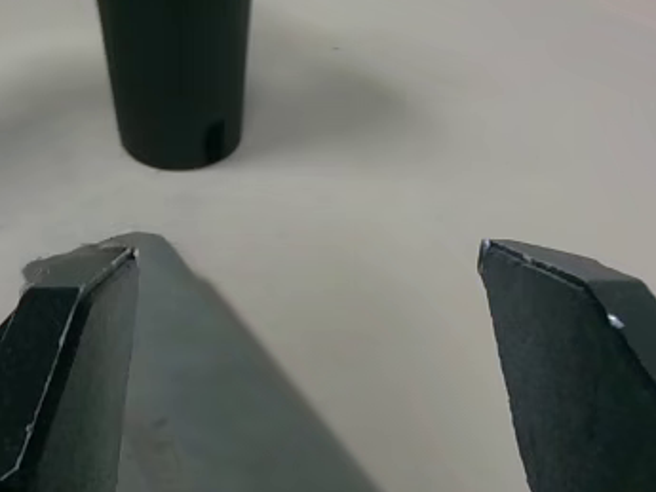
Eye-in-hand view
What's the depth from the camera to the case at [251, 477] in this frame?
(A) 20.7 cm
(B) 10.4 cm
(A)
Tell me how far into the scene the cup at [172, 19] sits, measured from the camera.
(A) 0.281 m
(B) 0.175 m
(A)
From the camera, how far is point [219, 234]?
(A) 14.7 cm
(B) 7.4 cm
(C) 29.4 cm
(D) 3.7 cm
(C)
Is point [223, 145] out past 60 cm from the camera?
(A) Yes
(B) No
(B)
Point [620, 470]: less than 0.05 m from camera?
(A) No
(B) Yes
(A)
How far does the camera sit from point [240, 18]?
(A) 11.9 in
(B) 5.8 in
(A)
